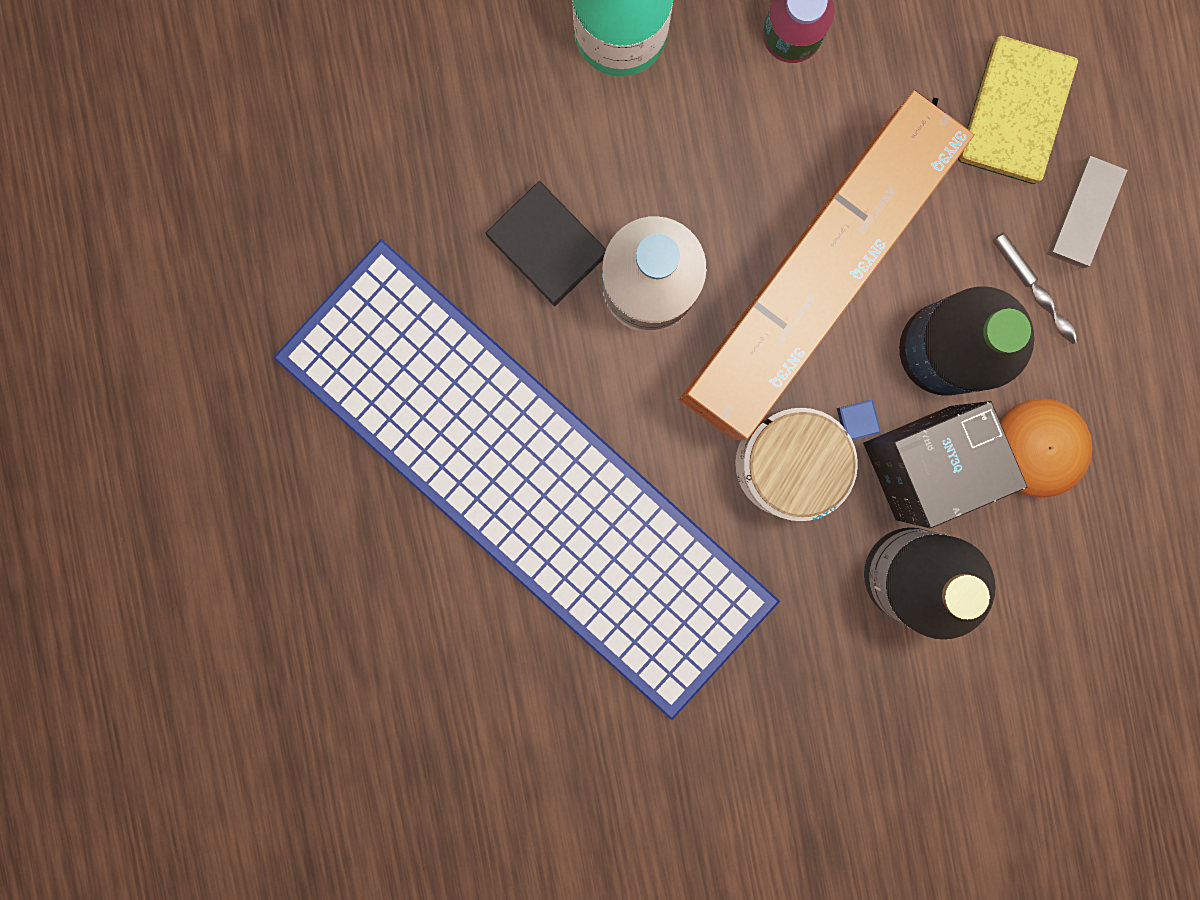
Give me the range from the camera to the box at (945, 464).
Roughly 174 centimeters.
what depth is the bottle at (652, 273) at
Maybe 165 centimeters.
What depth does the camera see the surface at (103, 223) at?
It's roughly 195 centimeters from the lens.
Distance from the surface at (524, 559) to the bottle at (652, 273)?
About 37 centimeters apart.
Tell me the distance from the viewpoint to the surface at (524, 559).
The camera is 193 centimeters from the surface at (524, 559).
Find the real distance, not the image one, between the surface at (1092, 255) and the box at (945, 464).
I'd say 28 centimeters.
Need depth of the surface at (403, 321) from the camera.
It's roughly 193 centimeters from the lens.
